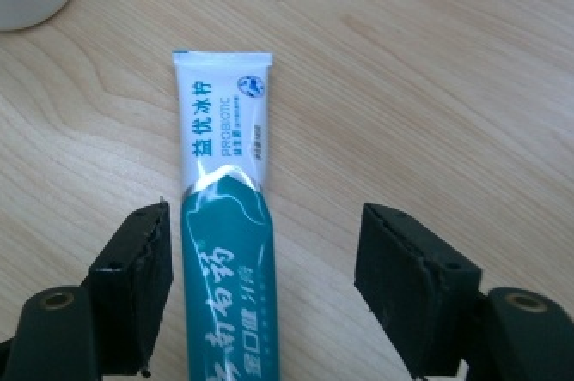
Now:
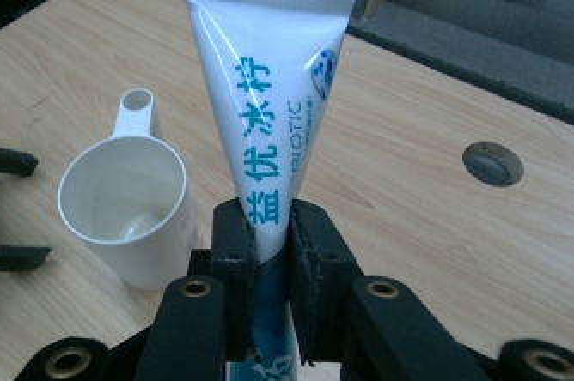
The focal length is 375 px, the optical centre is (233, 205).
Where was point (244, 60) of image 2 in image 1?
moved
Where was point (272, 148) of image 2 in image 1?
moved
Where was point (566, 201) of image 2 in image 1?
out of view
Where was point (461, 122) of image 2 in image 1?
out of view
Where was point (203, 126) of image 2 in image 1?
out of view
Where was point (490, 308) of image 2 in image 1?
[489, 49]
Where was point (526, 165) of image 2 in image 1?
out of view
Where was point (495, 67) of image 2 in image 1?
out of view
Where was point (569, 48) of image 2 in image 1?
out of view
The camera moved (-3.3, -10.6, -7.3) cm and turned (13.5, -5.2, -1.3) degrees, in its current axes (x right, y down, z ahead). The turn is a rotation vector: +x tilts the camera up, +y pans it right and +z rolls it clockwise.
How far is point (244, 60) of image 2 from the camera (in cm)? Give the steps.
Match in image 1: it moved, so can't triangulate
Estimated depth ≈ 8.5 cm
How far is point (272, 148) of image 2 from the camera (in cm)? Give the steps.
Match in image 1: it moved, so can't triangulate
Estimated depth ≈ 8.8 cm
